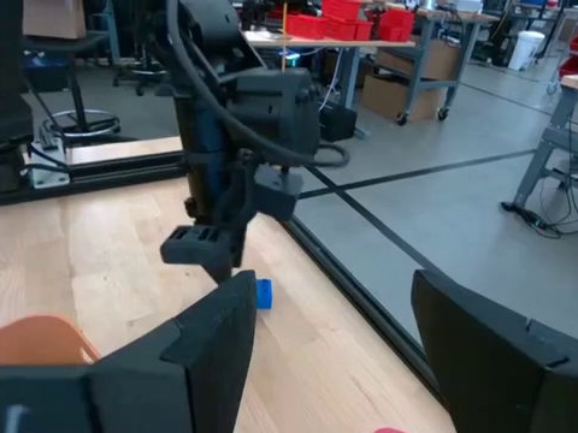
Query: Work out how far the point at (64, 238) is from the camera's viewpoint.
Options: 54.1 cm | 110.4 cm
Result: 54.1 cm
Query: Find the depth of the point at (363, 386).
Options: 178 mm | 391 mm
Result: 391 mm
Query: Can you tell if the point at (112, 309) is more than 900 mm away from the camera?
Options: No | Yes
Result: No
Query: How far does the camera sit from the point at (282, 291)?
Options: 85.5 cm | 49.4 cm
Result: 49.4 cm
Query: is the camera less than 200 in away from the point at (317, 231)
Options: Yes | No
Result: Yes
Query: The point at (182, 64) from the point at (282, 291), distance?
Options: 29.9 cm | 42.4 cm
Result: 29.9 cm
